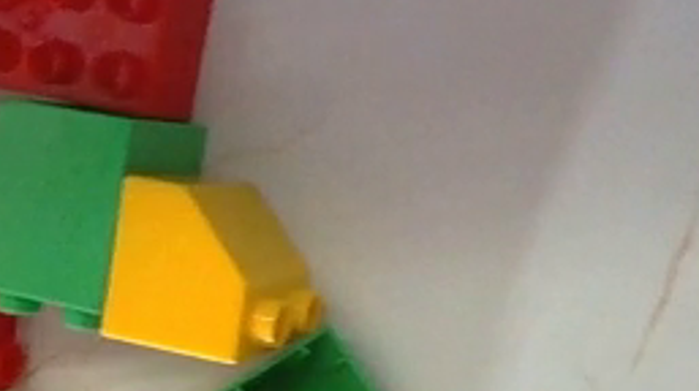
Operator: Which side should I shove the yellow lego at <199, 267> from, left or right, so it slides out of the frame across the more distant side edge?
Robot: left
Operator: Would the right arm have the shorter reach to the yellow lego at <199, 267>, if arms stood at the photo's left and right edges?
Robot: no
